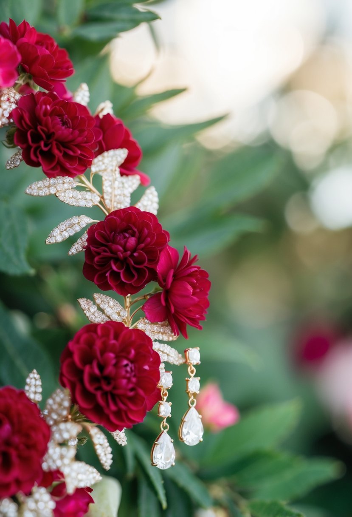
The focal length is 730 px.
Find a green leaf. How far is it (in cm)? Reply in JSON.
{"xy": [254, 432], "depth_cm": 46.8}
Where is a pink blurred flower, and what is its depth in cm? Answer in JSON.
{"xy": [215, 409], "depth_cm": 46.3}
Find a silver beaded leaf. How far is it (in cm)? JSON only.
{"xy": [50, 186], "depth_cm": 32.4}
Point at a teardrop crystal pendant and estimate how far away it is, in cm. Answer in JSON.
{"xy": [163, 452], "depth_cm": 32.3}
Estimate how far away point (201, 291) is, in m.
0.315
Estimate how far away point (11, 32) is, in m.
0.325
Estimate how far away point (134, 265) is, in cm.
30.6
